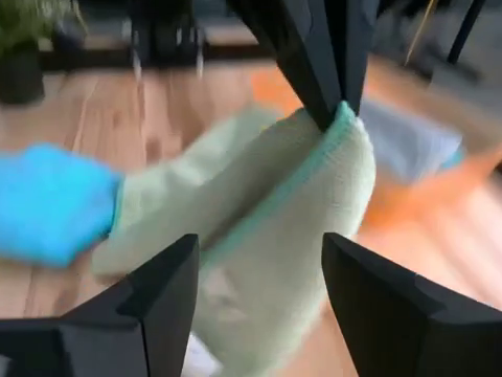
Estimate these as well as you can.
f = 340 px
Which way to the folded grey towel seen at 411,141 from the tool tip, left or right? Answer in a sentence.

Compared with the jaws, the folded grey towel seen at 411,141 is off to the right.

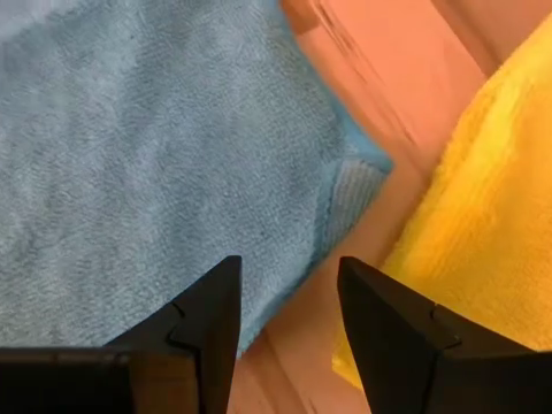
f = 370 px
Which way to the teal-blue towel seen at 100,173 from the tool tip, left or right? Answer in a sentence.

Compared with the jaws, the teal-blue towel seen at 100,173 is off to the left.

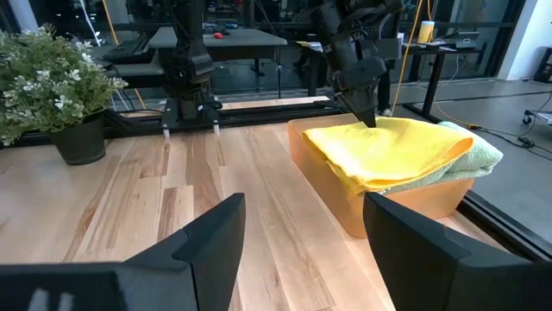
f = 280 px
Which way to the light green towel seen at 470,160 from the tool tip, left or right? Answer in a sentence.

Compared with the jaws, the light green towel seen at 470,160 is off to the right.

